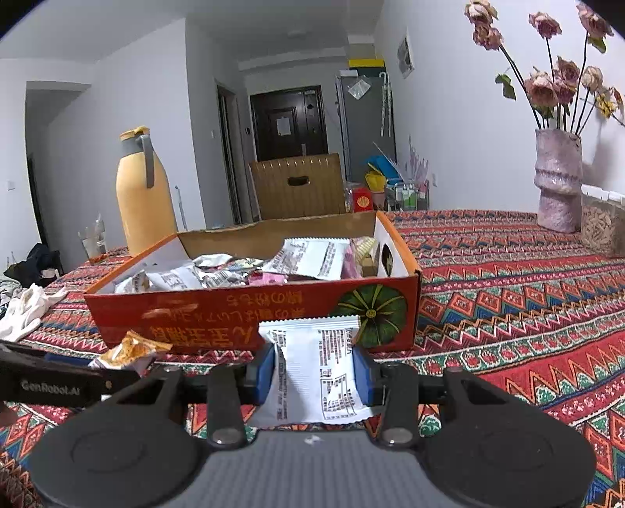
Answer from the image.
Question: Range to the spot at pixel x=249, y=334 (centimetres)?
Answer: 23.2

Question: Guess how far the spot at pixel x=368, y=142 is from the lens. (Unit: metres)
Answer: 2.779

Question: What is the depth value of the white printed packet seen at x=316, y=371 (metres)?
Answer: 0.136

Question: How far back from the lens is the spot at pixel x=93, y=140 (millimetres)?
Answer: 2345

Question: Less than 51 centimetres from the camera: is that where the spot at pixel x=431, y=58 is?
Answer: No

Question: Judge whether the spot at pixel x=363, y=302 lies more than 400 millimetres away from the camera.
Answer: No

